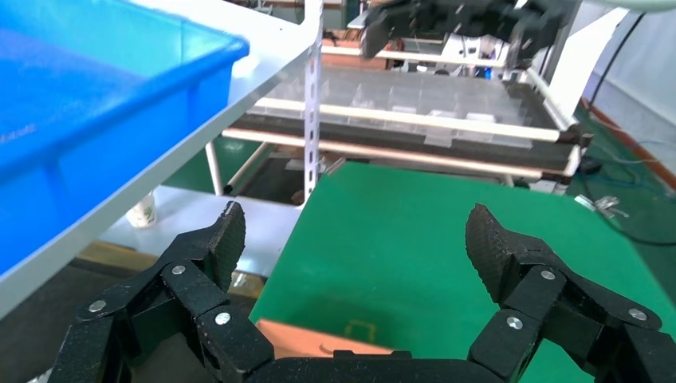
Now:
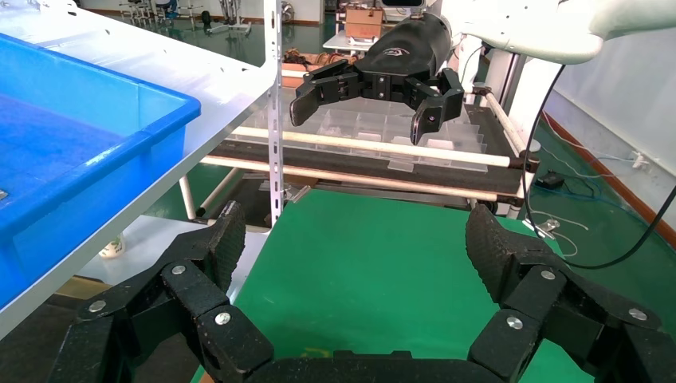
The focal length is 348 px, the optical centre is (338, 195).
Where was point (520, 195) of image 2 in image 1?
[569, 173]
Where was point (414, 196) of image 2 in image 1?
[451, 173]
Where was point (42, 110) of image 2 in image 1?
[79, 57]
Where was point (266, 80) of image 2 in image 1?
[307, 37]
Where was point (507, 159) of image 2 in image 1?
[555, 132]
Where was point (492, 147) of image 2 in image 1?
[535, 122]
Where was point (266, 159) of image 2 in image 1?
[299, 131]
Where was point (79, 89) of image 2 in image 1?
[117, 32]
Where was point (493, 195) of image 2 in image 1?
[538, 173]
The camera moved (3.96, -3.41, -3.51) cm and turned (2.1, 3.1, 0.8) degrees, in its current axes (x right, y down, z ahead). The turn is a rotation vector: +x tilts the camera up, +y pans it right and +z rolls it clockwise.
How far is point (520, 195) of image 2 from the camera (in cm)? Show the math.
In image 1: (569, 173)
Lens distortion: small
Without the rotation = (569, 173) rotated by (-2.1, -3.1, -0.8) degrees = (542, 183)
Shift in x = 542 - 520 = 22 px
Pixels from centre = 542 - 338 = 204 px
Depth = (focal length * move right - pixels from centre * move ahead) / shift = (348 * 3.96 - 204 * (-3.51)) / 22 = (1378.08 - (-716.04)) / 22 = 2094.12 / 22 = 95.2 cm
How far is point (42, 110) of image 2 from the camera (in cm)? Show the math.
In image 1: (79, 57)
Lens distortion: small
Without the rotation = (79, 57) rotated by (-2.1, -3.1, -0.8) degrees = (51, 70)
Shift in y = 70 - 110 = -40 px
Pixels from centre = 70 - 195 = -125 px
Depth = (focal length * move down - pixels from centre * move ahead) / shift = (348 * (-3.41) - (-125) * (-3.51)) / (-40) = (-1186.68 - 438.75) / (-40) = -1625.43 / (-40) = 40.6 cm
